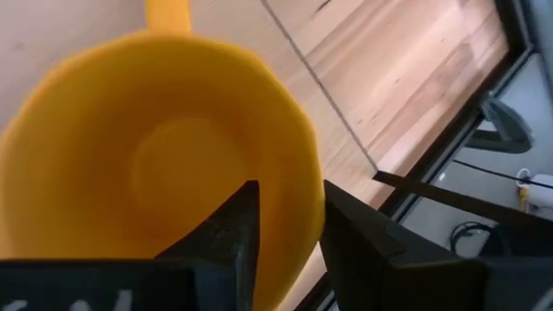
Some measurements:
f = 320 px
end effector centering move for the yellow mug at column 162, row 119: 52 mm left and 16 mm up.
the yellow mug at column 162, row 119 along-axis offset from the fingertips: 33 mm.
